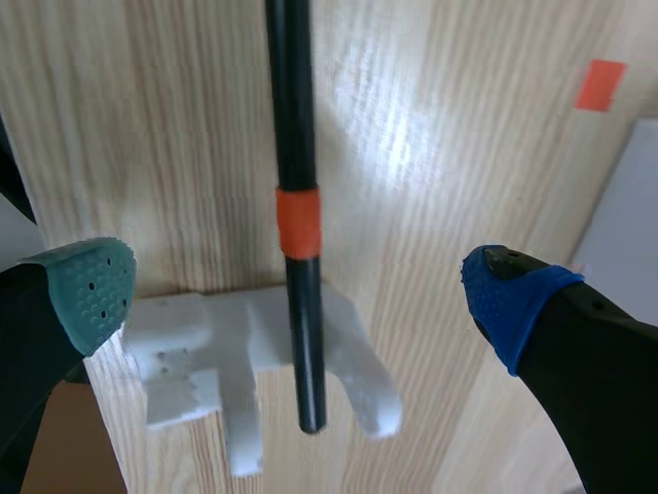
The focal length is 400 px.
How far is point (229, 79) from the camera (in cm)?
11.7
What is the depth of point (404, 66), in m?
0.132
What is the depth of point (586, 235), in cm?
20.8
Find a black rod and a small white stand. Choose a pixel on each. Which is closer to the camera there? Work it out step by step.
Black rod: at (292, 154), depth ~ 10.7 cm
Small white stand: at (236, 355), depth ~ 13.6 cm
Depths: 10.7 < 13.6
Closer: black rod
